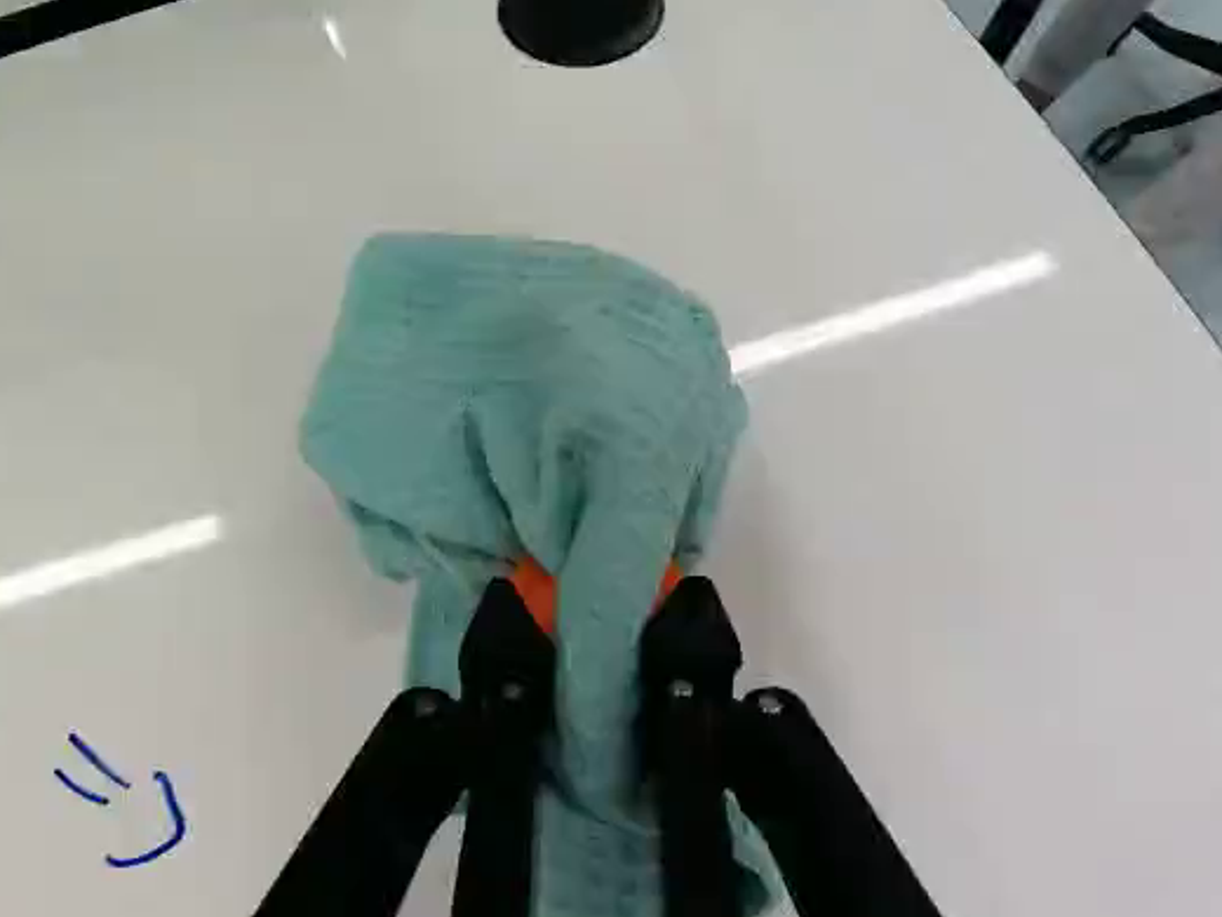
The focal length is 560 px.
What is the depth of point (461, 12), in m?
0.306
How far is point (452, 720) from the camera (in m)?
0.124
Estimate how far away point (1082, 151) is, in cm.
124.7
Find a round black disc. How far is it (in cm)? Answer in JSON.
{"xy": [583, 10], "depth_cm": 30.2}
